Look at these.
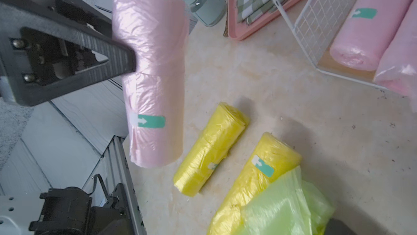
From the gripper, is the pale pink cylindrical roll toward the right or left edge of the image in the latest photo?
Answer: Right
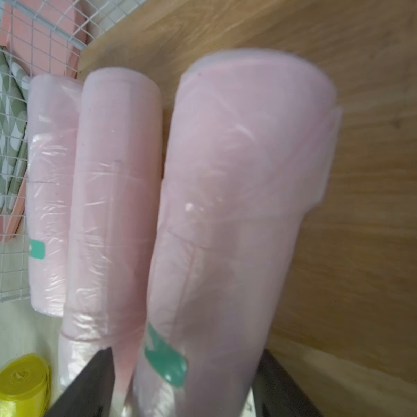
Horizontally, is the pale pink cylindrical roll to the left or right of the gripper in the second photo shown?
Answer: Left
